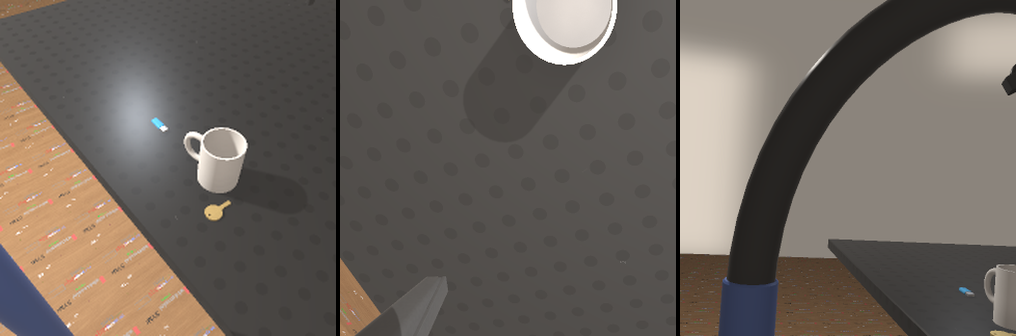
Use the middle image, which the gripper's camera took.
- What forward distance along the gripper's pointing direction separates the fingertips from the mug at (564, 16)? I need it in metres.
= 0.271
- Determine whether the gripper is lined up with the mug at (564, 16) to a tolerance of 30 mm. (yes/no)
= No
